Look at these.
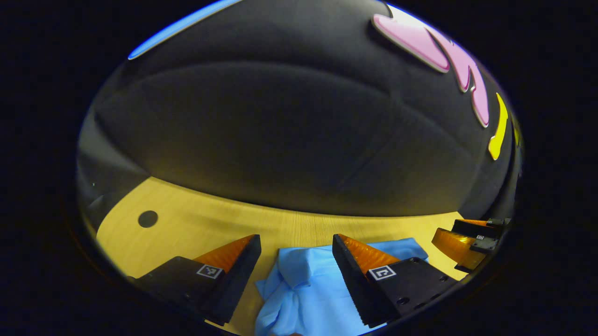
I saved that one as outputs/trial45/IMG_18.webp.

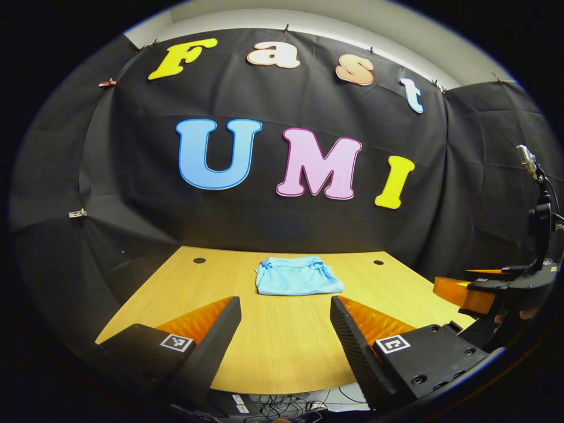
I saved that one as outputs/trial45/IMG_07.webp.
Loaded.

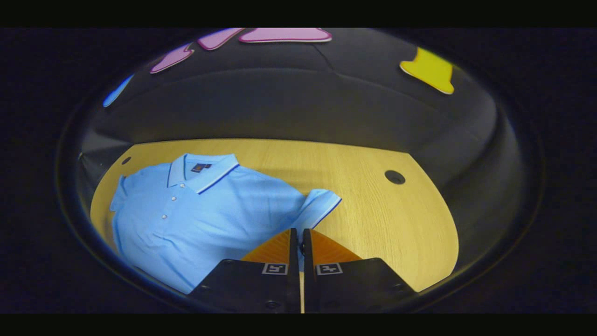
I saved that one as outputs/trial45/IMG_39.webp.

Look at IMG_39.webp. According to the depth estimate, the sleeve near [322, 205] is 7.2 inches from the camera.
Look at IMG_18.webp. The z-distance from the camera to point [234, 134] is 6.2 inches.
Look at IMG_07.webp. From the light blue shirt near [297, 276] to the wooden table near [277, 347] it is 14.0 inches.
